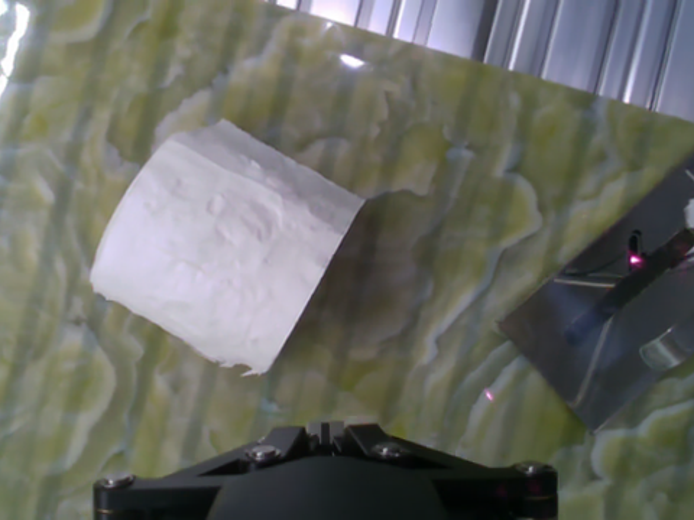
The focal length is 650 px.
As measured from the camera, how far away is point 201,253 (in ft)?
1.08

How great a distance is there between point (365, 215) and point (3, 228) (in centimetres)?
23.4

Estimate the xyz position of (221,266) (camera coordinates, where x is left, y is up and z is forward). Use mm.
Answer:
(63, -3, 329)

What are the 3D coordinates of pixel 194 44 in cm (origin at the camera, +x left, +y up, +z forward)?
(10.0, 14.1, 42.5)

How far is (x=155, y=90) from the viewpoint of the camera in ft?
1.39

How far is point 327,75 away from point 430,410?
232mm

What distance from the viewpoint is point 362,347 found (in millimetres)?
432

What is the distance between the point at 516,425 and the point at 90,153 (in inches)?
13.06

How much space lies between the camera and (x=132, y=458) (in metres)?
0.43

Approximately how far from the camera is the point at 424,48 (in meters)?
0.43

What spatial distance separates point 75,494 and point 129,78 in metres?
0.27

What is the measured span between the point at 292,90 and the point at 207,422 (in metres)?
0.23

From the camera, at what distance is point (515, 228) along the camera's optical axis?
1.429 feet

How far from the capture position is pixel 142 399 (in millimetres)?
426

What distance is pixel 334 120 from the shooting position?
0.43m

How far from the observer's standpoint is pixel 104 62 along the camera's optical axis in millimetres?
423

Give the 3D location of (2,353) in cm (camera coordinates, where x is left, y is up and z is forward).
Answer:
(22.3, -6.0, 42.1)

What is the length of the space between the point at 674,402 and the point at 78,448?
39.3cm
